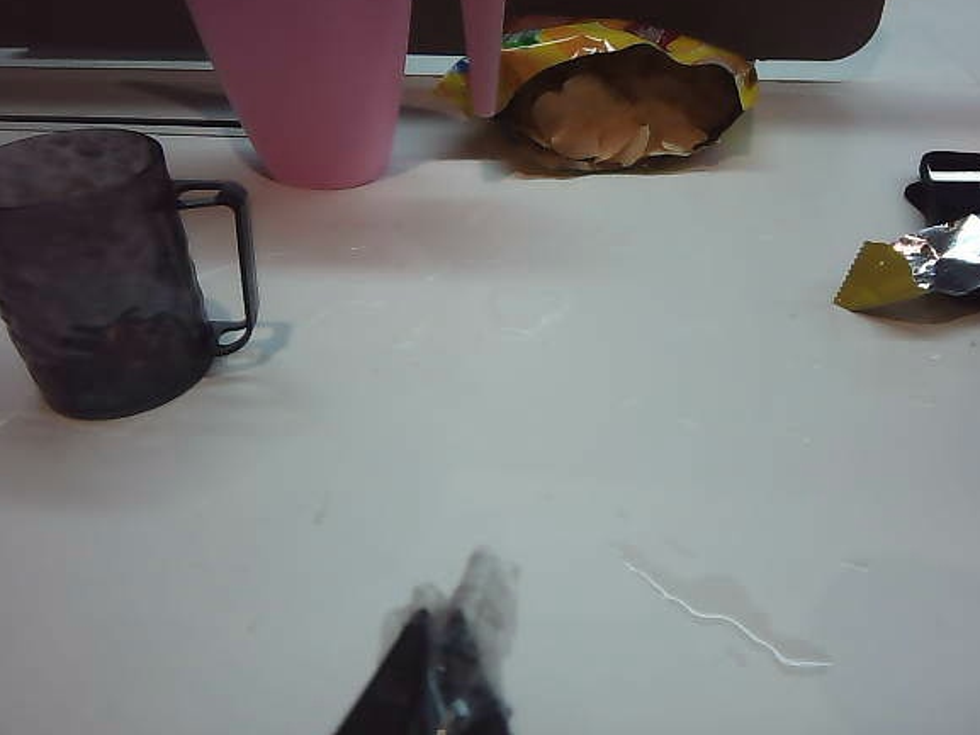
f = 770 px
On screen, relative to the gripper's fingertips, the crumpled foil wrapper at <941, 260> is higher.
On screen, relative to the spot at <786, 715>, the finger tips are higher.
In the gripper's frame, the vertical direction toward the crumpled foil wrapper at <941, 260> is down.
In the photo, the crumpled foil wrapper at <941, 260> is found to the right of the gripper.
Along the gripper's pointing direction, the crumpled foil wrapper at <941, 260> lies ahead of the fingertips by 10.7 in.
